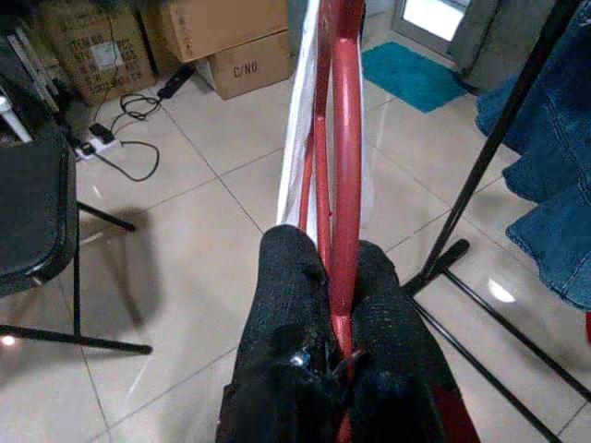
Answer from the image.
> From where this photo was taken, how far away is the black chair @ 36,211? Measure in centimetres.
Around 71.3 centimetres.
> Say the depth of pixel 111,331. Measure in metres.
Depth: 0.947 metres.
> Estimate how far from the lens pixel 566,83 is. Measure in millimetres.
The camera is 497 millimetres from pixel 566,83.
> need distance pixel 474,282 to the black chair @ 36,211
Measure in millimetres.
Approximately 1024 millimetres.
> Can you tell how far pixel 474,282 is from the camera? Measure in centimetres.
I'd estimate 97.6 centimetres.
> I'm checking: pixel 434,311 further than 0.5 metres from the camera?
Yes.
